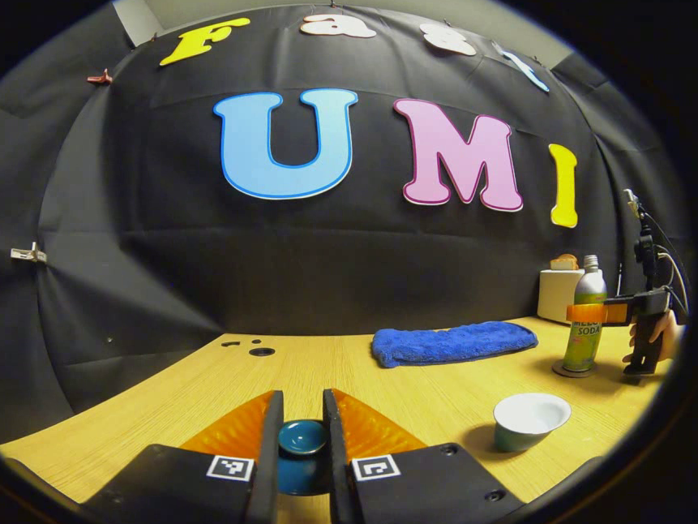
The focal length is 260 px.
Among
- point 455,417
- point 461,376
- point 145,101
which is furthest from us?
point 145,101

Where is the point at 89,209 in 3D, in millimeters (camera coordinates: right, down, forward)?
(-605, -161, 374)

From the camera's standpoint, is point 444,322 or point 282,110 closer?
point 282,110

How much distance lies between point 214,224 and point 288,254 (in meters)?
0.186

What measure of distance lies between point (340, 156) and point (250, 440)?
0.564m

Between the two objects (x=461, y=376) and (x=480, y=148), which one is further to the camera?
(x=480, y=148)

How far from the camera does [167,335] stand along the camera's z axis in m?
0.514

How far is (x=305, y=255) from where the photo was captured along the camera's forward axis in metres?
0.562

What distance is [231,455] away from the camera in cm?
6.0

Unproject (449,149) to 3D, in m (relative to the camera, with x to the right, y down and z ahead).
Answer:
(0.257, -0.308, 0.549)

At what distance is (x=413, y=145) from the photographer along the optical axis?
1.775 feet

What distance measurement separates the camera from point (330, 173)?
52.6 cm

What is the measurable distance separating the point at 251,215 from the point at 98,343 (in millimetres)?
512

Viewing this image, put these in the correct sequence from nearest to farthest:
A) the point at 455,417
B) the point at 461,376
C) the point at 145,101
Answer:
the point at 455,417
the point at 461,376
the point at 145,101

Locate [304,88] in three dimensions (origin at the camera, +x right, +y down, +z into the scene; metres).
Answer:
(-0.082, -0.477, 0.491)

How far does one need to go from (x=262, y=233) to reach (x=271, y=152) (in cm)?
20.6

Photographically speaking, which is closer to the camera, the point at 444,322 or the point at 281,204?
the point at 281,204

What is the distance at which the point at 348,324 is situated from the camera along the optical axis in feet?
2.003

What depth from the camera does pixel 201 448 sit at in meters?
0.059

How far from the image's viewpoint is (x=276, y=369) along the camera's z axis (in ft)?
1.305

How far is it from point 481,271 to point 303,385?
536 millimetres

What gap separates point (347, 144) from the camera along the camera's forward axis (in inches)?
20.53

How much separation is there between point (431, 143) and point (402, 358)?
535 millimetres
